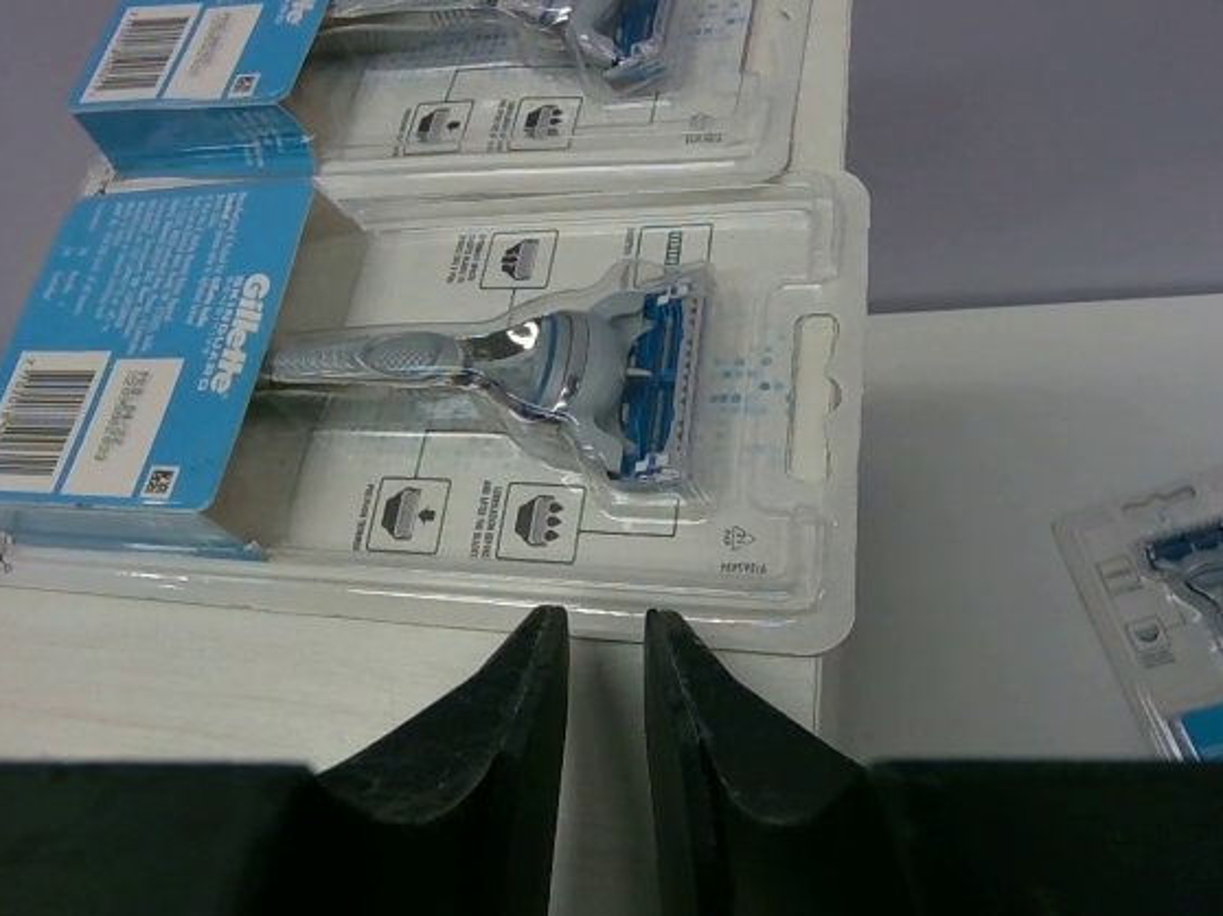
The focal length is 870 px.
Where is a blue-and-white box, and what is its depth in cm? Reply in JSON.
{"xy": [117, 432], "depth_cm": 17.0}
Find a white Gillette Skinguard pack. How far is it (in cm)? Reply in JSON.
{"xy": [443, 410], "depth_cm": 17.8}
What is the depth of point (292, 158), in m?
0.21
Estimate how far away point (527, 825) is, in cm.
9.0
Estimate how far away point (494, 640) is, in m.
0.16
